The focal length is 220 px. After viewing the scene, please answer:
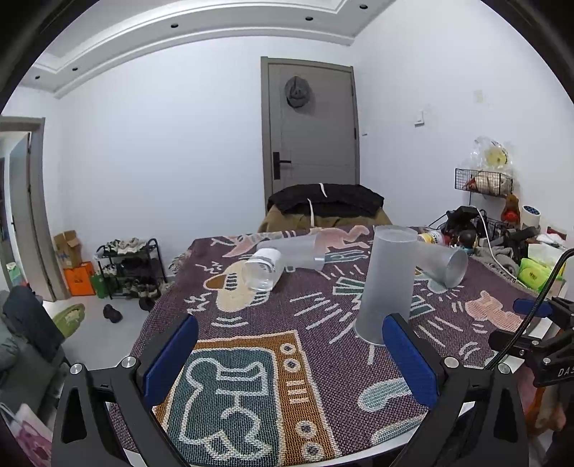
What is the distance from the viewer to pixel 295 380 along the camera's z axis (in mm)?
223

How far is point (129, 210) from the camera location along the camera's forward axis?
1637 mm

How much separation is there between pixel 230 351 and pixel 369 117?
1983 mm

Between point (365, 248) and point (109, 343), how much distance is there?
1.753 metres

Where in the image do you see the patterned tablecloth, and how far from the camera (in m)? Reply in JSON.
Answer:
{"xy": [272, 338], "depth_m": 0.295}

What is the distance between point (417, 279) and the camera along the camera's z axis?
42.8cm

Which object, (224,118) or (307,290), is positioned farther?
(224,118)

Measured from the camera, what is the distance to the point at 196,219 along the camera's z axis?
5.926ft

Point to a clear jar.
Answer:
(263, 271)

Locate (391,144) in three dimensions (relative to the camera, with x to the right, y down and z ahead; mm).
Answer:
(765, -783, 1385)

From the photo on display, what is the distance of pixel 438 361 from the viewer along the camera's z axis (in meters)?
0.064

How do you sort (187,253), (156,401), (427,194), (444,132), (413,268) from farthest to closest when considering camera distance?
(427,194)
(444,132)
(187,253)
(413,268)
(156,401)

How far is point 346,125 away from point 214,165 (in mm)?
1249

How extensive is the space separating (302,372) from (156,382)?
0.686ft

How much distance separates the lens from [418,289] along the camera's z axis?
393mm

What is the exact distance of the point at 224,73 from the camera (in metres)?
1.417

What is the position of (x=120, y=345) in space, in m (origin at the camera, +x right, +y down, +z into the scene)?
(-1.200, 0.682, 1.120)

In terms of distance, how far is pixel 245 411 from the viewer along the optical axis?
181 mm

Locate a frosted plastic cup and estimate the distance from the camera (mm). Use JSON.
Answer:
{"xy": [389, 283], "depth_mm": 247}
